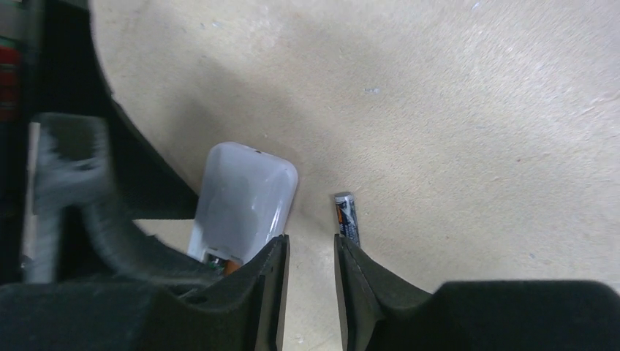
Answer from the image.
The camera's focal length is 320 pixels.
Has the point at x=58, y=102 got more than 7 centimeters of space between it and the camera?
Yes.

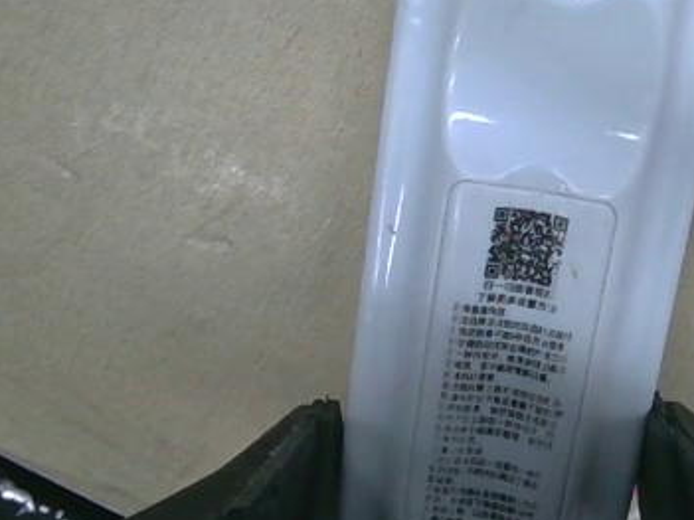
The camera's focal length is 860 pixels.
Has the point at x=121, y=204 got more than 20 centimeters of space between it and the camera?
No.

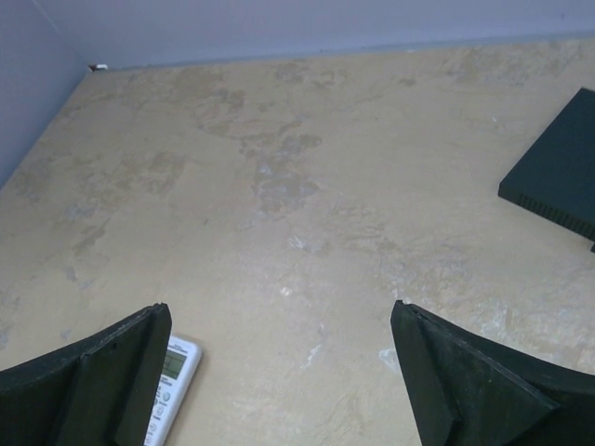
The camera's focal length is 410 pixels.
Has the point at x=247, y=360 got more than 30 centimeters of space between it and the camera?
Yes.

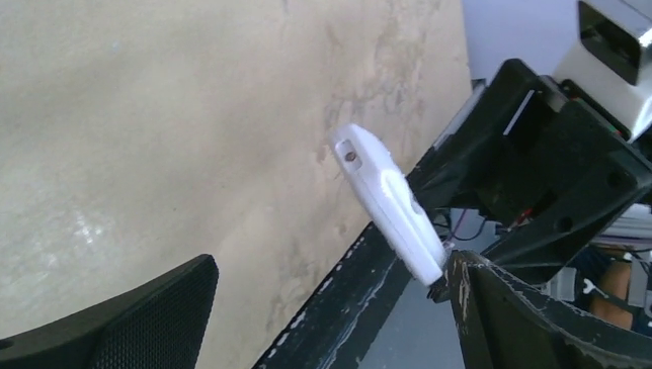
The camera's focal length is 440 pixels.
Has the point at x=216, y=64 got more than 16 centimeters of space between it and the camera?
Yes.

